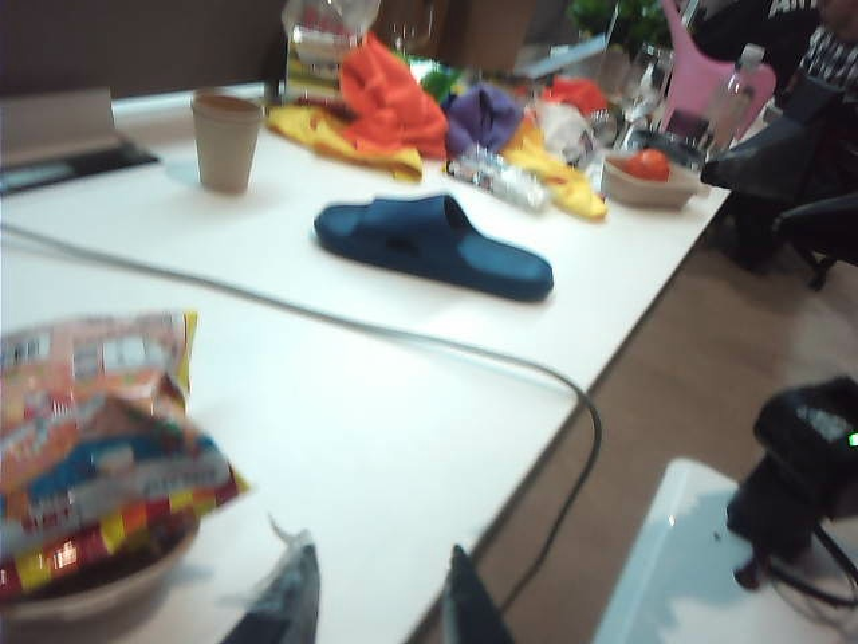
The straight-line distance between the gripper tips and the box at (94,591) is 10 in.
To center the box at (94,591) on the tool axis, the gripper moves 6 in left and 7 in down.
